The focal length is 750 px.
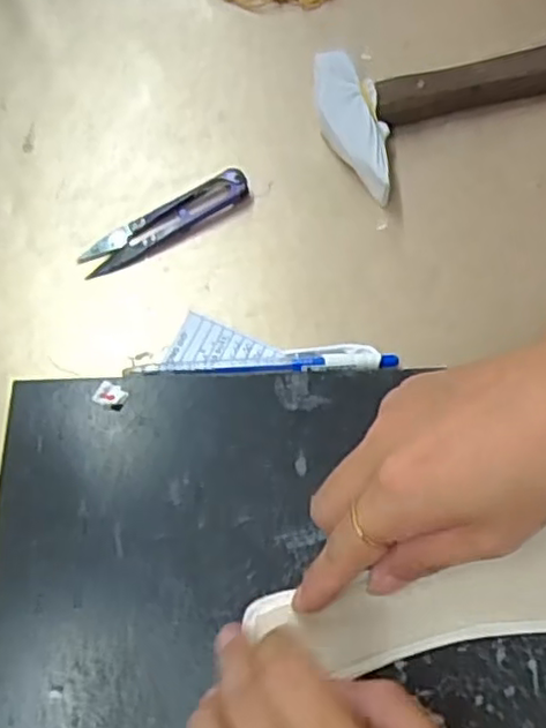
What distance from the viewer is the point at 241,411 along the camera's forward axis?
13.91 inches

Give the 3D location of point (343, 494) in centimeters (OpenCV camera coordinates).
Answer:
(2.7, 5.0, 28.6)

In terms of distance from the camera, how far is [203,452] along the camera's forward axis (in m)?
0.344

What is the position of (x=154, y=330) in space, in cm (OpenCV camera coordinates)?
(-6.2, -1.7, 39.5)

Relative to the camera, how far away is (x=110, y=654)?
0.314 m

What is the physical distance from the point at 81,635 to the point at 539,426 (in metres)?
0.205

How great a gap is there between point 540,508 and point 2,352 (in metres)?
0.280

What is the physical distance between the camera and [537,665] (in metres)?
0.302

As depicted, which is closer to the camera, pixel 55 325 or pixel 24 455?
pixel 24 455

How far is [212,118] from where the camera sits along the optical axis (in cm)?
45.4

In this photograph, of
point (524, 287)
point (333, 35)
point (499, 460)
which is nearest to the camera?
point (499, 460)

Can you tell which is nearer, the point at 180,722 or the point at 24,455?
the point at 180,722

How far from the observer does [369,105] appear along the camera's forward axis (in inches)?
16.58

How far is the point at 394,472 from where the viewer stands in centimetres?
26.1

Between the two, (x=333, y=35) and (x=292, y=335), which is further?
(x=333, y=35)

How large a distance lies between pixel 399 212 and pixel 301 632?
0.231 metres

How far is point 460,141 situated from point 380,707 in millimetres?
314

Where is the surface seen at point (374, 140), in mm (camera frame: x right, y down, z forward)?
(57, -125, 415)

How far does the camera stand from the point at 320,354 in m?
0.377

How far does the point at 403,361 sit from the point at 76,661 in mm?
202

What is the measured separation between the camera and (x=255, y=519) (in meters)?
0.332

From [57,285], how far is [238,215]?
106 mm

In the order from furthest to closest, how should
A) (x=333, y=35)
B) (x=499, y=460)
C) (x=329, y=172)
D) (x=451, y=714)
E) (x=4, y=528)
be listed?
(x=333, y=35), (x=329, y=172), (x=4, y=528), (x=451, y=714), (x=499, y=460)
